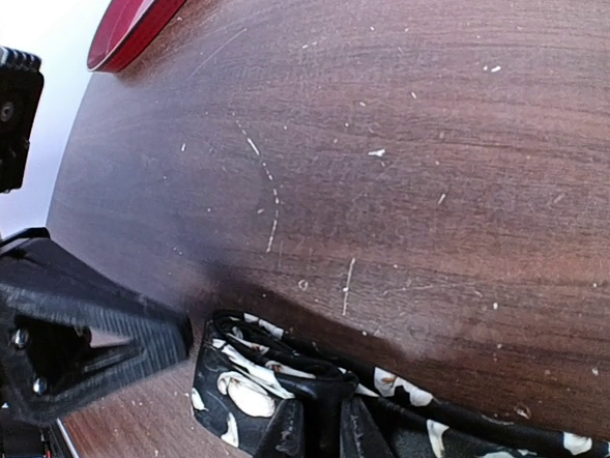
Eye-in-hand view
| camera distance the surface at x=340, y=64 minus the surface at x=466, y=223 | 39 mm |
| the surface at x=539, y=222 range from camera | 77 mm |
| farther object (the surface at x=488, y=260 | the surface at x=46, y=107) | The surface at x=46, y=107 |
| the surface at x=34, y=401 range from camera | 94 mm |
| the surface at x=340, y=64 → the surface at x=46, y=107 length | 496 mm |
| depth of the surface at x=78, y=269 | 113 mm |
